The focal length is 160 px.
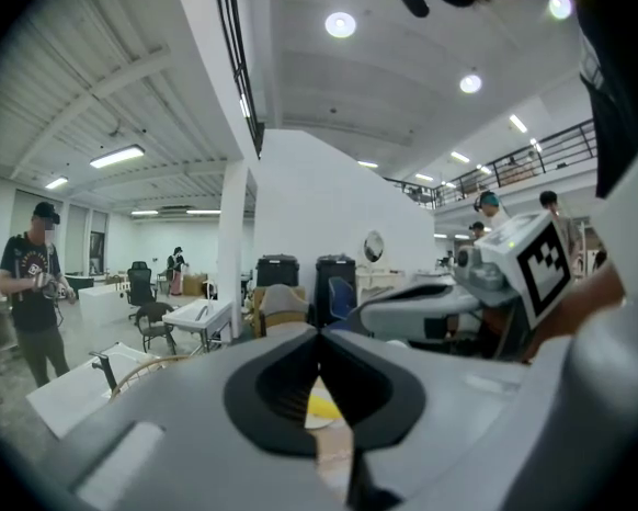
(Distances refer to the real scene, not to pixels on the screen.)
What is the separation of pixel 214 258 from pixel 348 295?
440.8cm

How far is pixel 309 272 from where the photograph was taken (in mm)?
2896

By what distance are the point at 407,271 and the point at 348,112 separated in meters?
5.74

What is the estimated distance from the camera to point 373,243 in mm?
3181

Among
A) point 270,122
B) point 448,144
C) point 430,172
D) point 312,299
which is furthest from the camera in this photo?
point 430,172

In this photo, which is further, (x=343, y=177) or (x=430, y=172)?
(x=430, y=172)

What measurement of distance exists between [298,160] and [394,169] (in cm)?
642.5

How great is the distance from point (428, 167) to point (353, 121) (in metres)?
4.15

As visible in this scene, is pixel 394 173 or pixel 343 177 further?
pixel 394 173

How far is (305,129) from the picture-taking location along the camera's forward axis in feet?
18.19

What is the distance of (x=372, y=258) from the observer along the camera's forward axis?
3.18 meters

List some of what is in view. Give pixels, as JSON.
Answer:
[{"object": "yellow corn cob", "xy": [317, 397]}]

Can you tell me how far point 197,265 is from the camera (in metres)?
4.46

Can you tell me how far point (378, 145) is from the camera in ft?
20.20

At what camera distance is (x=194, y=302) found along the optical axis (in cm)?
169.5

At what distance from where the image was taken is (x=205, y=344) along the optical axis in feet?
3.96

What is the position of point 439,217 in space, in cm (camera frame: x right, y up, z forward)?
(417.3, 127.8, 491.8)

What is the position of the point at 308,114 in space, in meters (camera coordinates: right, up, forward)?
(-0.372, 5.147, 4.867)
